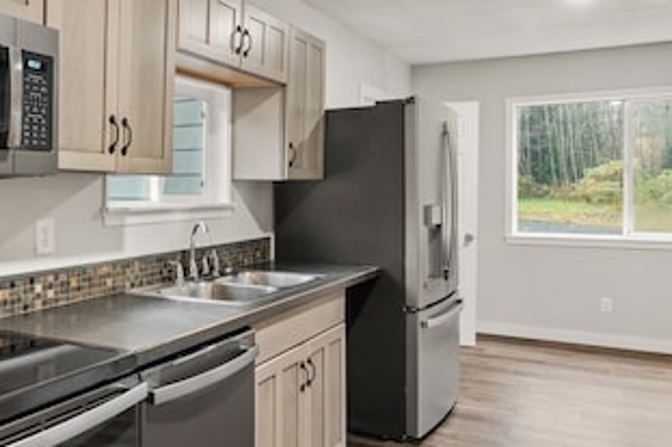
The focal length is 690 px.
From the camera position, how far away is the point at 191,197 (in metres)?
3.22

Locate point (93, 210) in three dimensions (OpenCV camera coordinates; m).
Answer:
(-0.90, -0.05, 2.45)

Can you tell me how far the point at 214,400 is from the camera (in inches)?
81.0

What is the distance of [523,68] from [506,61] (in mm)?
153

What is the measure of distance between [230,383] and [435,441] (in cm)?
191

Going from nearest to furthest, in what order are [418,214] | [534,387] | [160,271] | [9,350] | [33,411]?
[33,411] → [9,350] → [160,271] → [418,214] → [534,387]

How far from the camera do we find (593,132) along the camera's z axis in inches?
234

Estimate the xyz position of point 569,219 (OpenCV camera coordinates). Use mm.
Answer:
(1895, -51, 6054)

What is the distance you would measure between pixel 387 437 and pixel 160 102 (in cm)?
223

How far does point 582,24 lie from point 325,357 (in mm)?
3269

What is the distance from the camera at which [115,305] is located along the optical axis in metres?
2.30

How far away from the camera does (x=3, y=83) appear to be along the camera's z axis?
5.13ft

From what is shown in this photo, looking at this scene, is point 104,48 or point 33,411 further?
point 104,48

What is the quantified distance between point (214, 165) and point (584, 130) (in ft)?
12.2

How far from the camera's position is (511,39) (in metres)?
5.41

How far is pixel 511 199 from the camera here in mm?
6134

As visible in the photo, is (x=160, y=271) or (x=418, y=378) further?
(x=418, y=378)

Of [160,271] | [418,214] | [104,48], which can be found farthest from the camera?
[418,214]

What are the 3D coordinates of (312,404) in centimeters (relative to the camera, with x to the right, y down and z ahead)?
(-11, 75, 291)

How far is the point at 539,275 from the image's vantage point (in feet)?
19.9

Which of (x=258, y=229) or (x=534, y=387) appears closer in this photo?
(x=258, y=229)

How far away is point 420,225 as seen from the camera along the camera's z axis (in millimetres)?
3644

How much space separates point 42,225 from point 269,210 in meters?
1.77
